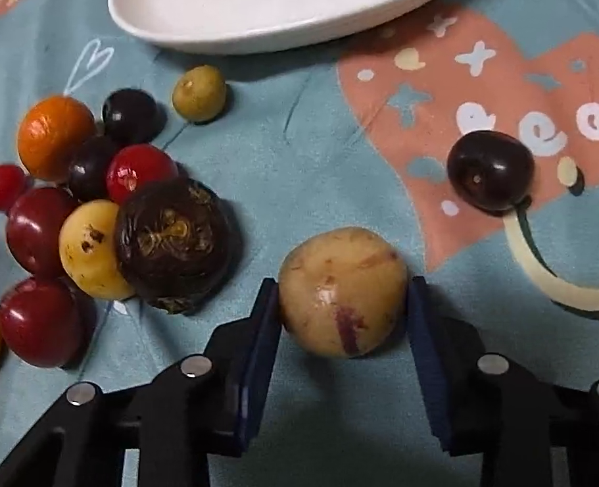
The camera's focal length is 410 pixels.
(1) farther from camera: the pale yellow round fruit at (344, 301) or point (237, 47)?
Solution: I think point (237, 47).
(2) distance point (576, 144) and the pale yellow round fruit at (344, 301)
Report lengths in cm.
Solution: That's roughly 11.2 centimeters.
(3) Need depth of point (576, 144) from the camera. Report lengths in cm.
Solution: Close to 12.9 centimeters.
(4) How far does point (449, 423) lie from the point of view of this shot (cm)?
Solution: Approximately 6.7 centimeters.
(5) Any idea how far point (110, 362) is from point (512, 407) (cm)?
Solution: That's roughly 14.7 centimeters.
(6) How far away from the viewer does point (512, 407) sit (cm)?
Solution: Approximately 6.3 centimeters.
